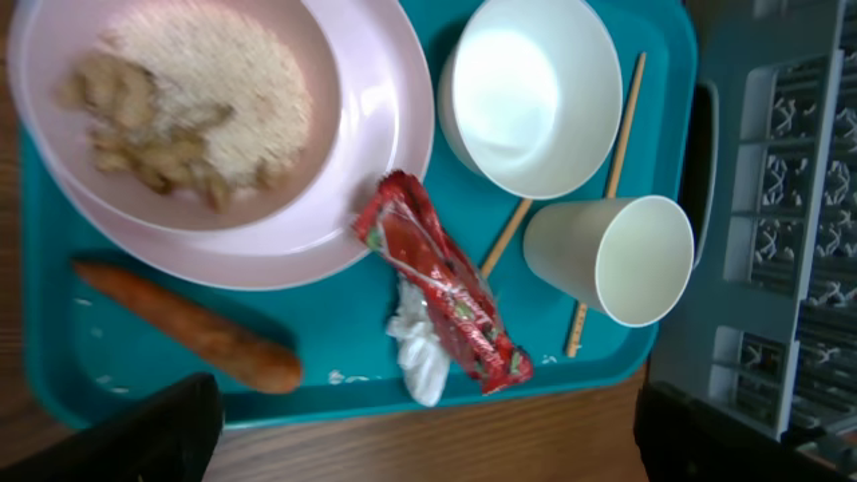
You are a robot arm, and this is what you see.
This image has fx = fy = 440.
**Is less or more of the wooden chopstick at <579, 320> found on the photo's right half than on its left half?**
More.

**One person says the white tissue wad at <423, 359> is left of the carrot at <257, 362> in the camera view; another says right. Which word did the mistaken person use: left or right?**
Left.

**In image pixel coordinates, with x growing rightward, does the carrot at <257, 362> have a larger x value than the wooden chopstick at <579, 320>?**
No.

